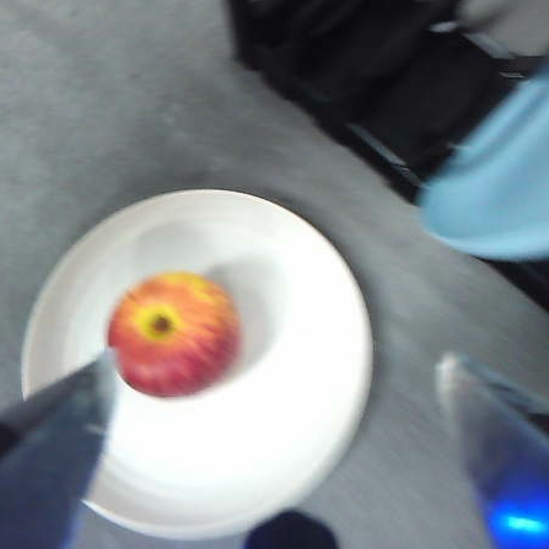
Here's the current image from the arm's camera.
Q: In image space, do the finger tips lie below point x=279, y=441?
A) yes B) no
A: B
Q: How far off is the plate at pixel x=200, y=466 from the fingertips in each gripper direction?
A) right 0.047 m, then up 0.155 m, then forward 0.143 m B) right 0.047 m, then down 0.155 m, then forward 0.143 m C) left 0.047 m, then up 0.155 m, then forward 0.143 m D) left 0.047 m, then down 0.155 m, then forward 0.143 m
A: D
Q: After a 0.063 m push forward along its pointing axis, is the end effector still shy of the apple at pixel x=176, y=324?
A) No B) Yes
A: B
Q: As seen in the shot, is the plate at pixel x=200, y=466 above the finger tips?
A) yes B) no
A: B
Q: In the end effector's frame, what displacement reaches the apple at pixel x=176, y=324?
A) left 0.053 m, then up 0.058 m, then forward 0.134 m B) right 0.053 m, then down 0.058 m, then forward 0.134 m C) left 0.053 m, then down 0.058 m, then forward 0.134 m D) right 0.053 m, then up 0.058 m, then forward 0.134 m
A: C
